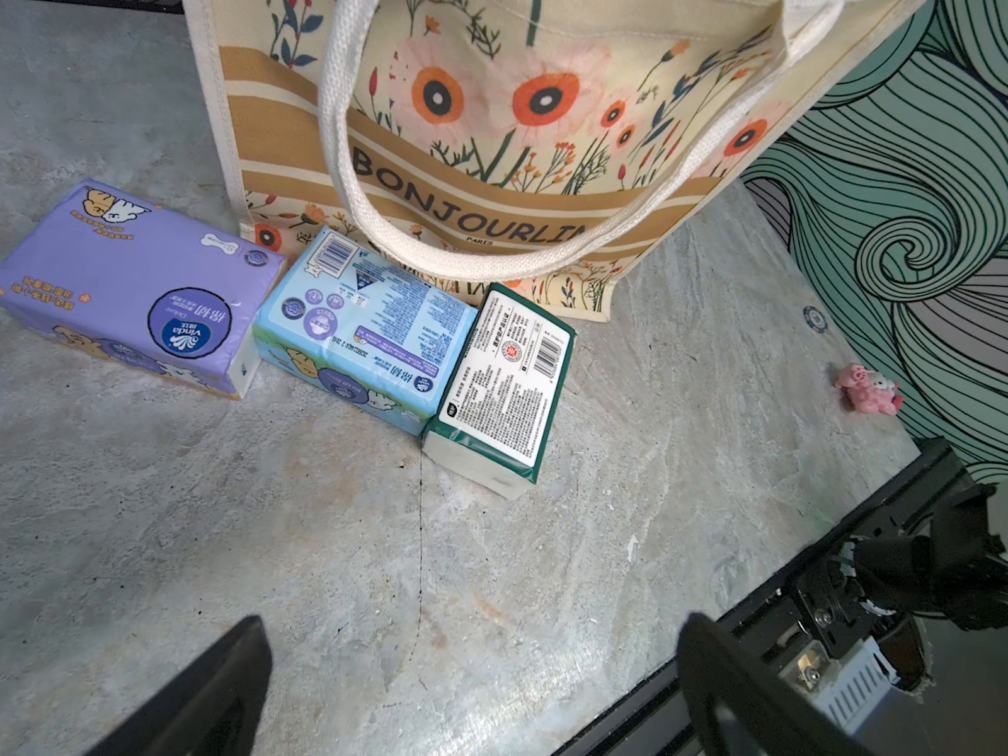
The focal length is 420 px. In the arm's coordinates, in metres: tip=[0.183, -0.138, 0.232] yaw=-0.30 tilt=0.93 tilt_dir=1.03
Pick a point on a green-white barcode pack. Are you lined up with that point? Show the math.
Green-white barcode pack: pixel (506, 386)
Spot straight below the gripper: (372, 601)
Gap right in the picture ≈ 0.081 m
Gap up in the picture ≈ 0.139 m
Picture right, in the arm's axes = (cos(yaw), sin(yaw)) = (cos(-0.30), sin(-0.30)) = (0.955, -0.296)
Picture up, in the arm's axes = (-sin(yaw), cos(yaw)) = (0.296, 0.955)
Move = gap right × picture right + gap up × picture up = 0.081 × (0.955, -0.296) + 0.139 × (0.296, 0.955) = (0.118, 0.109) m
Target = tip + move = (0.183, -0.138) + (0.118, 0.109) = (0.301, -0.029) m
Length of the move = √(0.118² + 0.109²) = 0.161 m
Lined up (within 0.02 m)? 0.161 ≥ 0.02, so no
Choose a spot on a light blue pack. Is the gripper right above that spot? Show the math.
Light blue pack: pixel (361, 334)
Spot straight below the gripper: (372, 601)
Gap right in the picture ≈ -0.029 m
Gap up in the picture ≈ 0.164 m
Picture right, in the arm's axes = (cos(yaw), sin(yaw)) = (cos(-0.30), sin(-0.30)) = (0.955, -0.296)
Picture up, in the arm's axes = (-sin(yaw), cos(yaw)) = (0.296, 0.955)
Move = gap right × picture right + gap up × picture up = -0.029 × (0.955, -0.296) + 0.164 × (0.296, 0.955) = (0.021, 0.165) m
Target = tip + move = (0.183, -0.138) + (0.021, 0.165) = (0.204, 0.027) m
Length of the move = √(0.021² + 0.165²) = 0.166 m
Lined up (within 0.02 m)? 0.166 ≥ 0.02, so no
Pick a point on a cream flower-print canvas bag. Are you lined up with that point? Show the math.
Cream flower-print canvas bag: pixel (531, 131)
Spot straight below the gripper: (372, 601)
Gap right in the picture ≈ 0.045 m
Gap up in the picture ≈ 0.219 m
Picture right, in the arm's axes = (cos(yaw), sin(yaw)) = (cos(-0.30), sin(-0.30)) = (0.955, -0.296)
Picture up, in the arm's axes = (-sin(yaw), cos(yaw)) = (0.296, 0.955)
Move = gap right × picture right + gap up × picture up = 0.045 × (0.955, -0.296) + 0.219 × (0.296, 0.955) = (0.108, 0.196) m
Target = tip + move = (0.183, -0.138) + (0.108, 0.196) = (0.291, 0.058) m
Length of the move = √(0.108² + 0.196²) = 0.224 m
Lined up (within 0.02 m)? 0.224 ≥ 0.02, so no
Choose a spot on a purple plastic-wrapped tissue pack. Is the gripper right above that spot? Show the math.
Purple plastic-wrapped tissue pack: pixel (133, 295)
Spot straight below the gripper: (372, 601)
Gap right in the picture ≈ -0.170 m
Gap up in the picture ≈ 0.167 m
Picture right, in the arm's axes = (cos(yaw), sin(yaw)) = (cos(-0.30), sin(-0.30)) = (0.955, -0.296)
Picture up, in the arm's axes = (-sin(yaw), cos(yaw)) = (0.296, 0.955)
Move = gap right × picture right + gap up × picture up = -0.170 × (0.955, -0.296) + 0.167 × (0.296, 0.955) = (-0.113, 0.210) m
Target = tip + move = (0.183, -0.138) + (-0.113, 0.210) = (0.070, 0.072) m
Length of the move = √((-0.113)² + 0.210²) = 0.238 m
Lined up (within 0.02 m)? 0.238 ≥ 0.02, so no
